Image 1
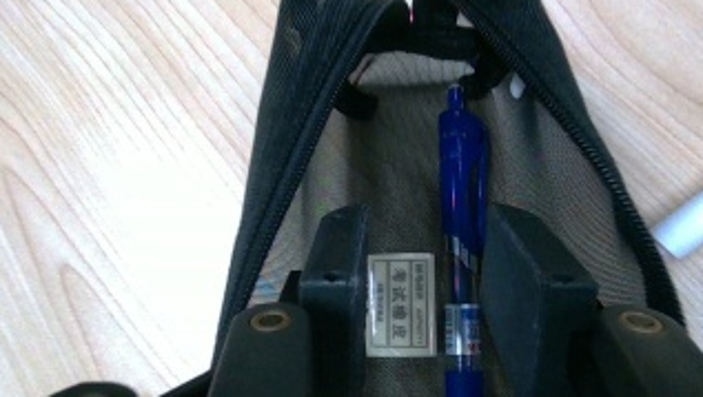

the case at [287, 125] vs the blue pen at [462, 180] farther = The blue pen
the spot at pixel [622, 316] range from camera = 0.067 m
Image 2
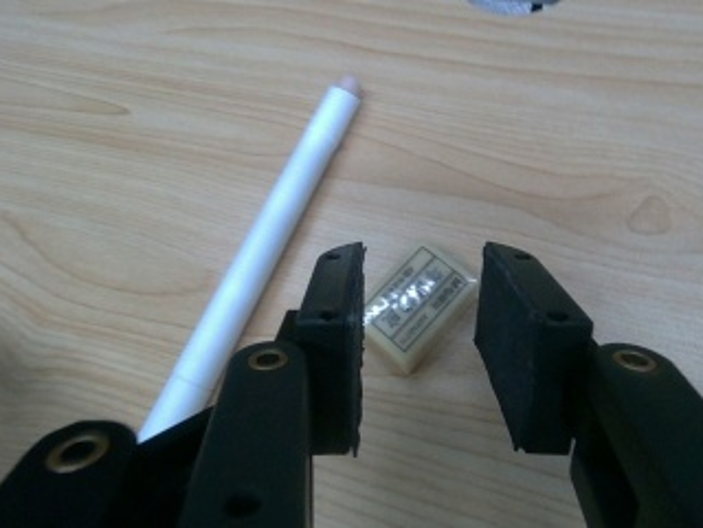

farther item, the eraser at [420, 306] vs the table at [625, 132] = The table
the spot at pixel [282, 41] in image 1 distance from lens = 0.120 m
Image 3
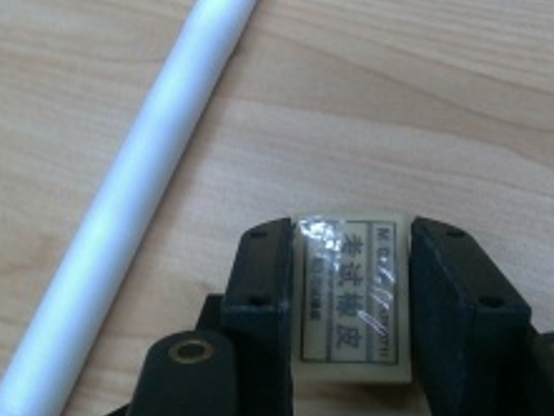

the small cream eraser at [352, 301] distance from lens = 0.084 m
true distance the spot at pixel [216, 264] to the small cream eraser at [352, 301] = 0.043 m
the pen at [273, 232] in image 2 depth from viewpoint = 0.154 m
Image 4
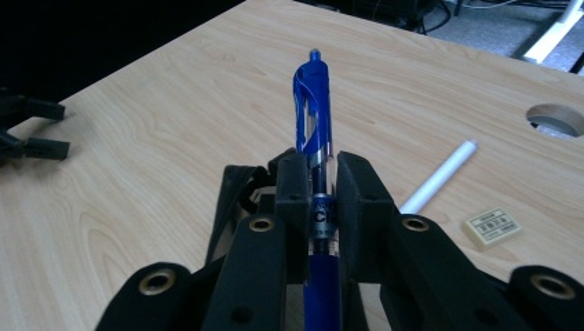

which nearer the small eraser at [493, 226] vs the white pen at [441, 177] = The small eraser
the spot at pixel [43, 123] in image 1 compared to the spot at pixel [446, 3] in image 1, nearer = The spot at pixel [446, 3] in image 1
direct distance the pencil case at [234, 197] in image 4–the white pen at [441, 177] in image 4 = 0.179 m
